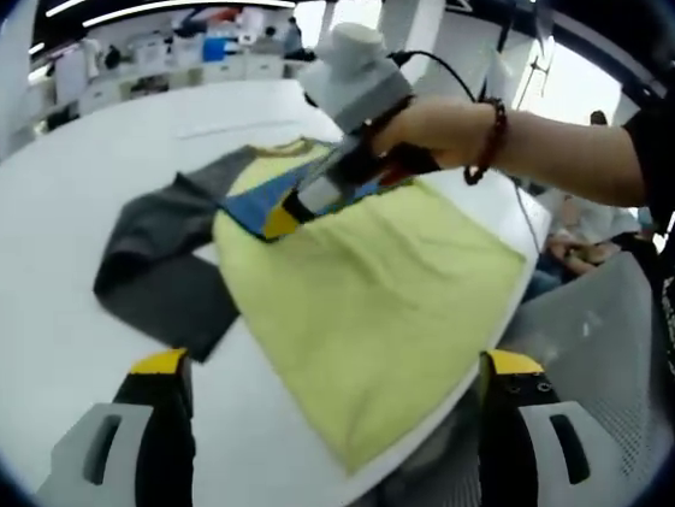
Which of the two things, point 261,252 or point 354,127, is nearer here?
point 354,127

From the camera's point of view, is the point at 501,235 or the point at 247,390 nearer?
the point at 247,390

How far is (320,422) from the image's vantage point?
0.144m

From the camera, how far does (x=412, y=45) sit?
305.3cm

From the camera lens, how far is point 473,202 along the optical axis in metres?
0.419

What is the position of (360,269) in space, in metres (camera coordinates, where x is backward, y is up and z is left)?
(-0.248, -0.015, -0.022)

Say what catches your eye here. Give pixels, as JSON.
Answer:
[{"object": "table", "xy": [35, 277]}, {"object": "grey mesh chair", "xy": [607, 325]}]

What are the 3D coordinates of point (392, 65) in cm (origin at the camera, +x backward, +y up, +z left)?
(-14.2, 13.3, -4.0)

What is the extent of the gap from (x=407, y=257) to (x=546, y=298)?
19.6cm

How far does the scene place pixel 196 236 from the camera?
23.3 centimetres

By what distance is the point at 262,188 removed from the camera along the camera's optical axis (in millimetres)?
309

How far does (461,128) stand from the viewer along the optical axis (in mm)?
152

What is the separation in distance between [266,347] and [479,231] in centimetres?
33.9

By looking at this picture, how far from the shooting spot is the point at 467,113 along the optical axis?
147mm

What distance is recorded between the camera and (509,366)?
83 mm

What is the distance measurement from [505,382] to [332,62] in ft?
0.673

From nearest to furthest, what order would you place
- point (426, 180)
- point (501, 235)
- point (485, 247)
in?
point (485, 247)
point (501, 235)
point (426, 180)

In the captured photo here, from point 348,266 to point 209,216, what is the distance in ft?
0.527
